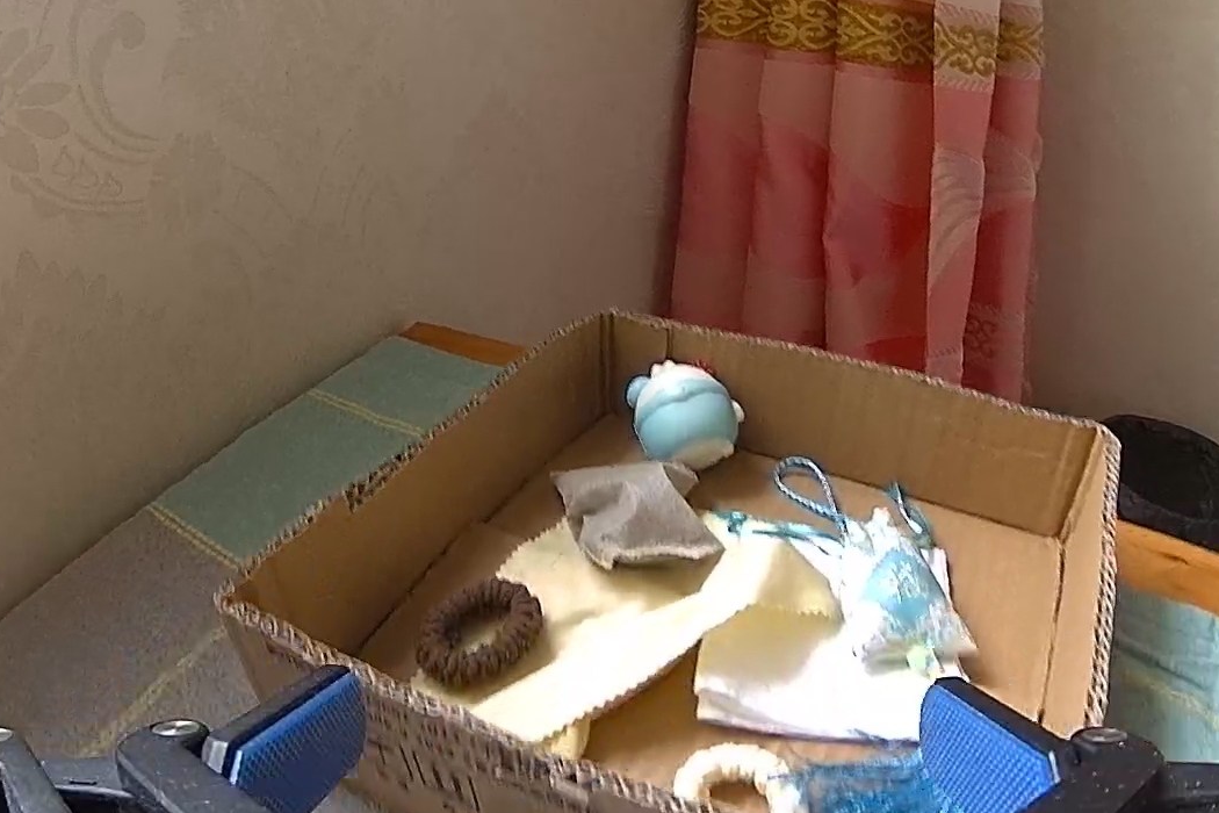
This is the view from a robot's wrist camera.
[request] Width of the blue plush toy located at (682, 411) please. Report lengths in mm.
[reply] About 46 mm
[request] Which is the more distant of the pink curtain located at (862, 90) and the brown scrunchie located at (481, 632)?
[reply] The pink curtain
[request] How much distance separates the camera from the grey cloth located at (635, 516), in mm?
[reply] About 329 mm
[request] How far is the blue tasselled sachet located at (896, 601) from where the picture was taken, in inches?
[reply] About 11.6 in
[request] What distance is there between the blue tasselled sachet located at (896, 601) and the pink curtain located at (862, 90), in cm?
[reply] About 57.7 cm
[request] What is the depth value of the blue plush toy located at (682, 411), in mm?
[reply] About 381 mm
